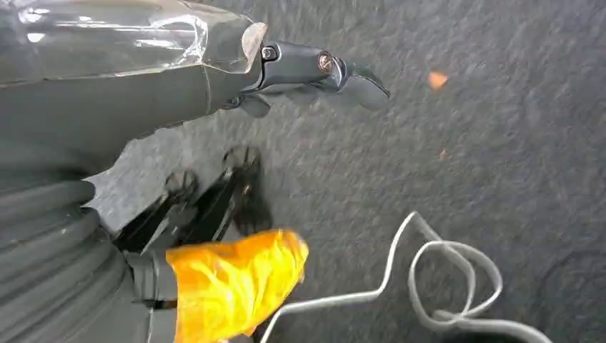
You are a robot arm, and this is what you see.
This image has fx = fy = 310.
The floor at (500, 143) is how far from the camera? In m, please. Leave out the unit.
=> 0.628
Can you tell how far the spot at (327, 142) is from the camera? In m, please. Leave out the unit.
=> 0.747
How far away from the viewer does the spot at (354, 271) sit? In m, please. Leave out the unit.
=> 0.727
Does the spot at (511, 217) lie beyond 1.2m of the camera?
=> no
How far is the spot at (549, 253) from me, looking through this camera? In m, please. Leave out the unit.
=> 0.598
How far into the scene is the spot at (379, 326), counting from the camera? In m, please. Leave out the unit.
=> 0.710
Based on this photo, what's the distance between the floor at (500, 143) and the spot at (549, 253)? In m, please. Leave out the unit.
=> 0.236
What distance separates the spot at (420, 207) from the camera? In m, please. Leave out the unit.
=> 0.680
